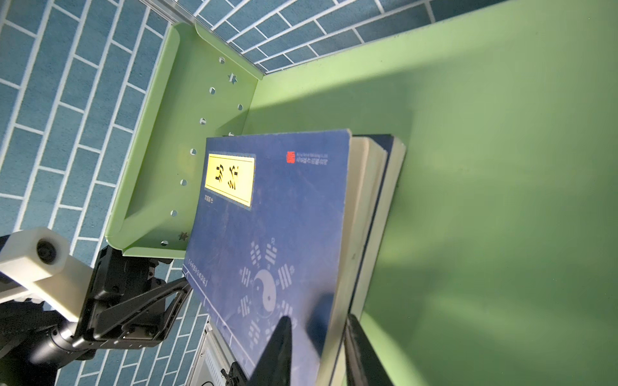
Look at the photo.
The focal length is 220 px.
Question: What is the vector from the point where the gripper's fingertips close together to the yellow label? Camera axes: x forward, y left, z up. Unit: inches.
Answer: 3.0, 2.5, 2.9

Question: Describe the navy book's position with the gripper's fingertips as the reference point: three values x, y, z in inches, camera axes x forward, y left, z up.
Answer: 1.4, 1.2, 0.5

